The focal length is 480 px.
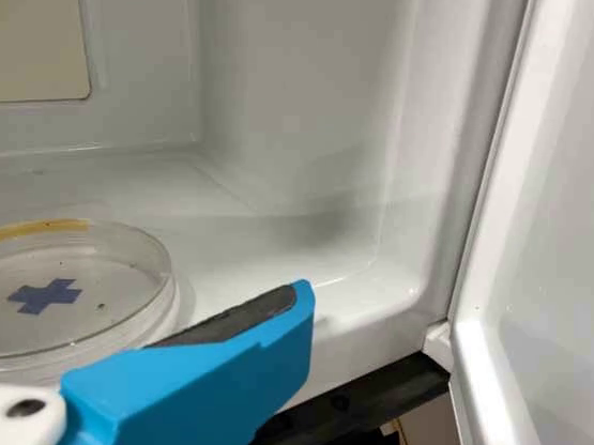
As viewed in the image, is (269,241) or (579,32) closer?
(579,32)

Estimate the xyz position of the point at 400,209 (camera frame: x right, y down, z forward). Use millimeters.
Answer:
(46, -6, 212)

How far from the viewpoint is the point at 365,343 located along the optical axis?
204 mm

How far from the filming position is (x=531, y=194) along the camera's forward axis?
162 millimetres

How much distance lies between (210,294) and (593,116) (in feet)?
0.489

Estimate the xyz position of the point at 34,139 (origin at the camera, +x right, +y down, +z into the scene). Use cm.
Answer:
(-17.9, -5.7, 33.4)

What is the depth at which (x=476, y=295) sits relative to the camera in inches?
7.31

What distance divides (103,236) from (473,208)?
159 mm

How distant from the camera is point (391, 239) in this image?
0.220m

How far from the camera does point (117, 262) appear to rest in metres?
0.212

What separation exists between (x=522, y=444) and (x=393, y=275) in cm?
9.1

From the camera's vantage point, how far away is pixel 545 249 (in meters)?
0.153

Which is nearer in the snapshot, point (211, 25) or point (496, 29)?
point (496, 29)

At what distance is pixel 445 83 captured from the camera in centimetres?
18.1

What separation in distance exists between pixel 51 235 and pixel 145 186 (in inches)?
3.53

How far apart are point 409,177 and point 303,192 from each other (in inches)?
3.04

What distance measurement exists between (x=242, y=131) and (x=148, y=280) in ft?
0.475

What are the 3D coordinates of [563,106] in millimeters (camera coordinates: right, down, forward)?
(81, -35, 148)

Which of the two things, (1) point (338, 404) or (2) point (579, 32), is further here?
(1) point (338, 404)

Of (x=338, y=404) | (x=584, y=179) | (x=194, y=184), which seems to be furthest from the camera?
(x=194, y=184)

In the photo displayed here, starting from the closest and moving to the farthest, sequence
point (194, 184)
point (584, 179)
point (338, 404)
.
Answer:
point (584, 179)
point (338, 404)
point (194, 184)

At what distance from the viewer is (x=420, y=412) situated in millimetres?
225

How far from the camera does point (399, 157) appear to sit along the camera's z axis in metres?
0.207
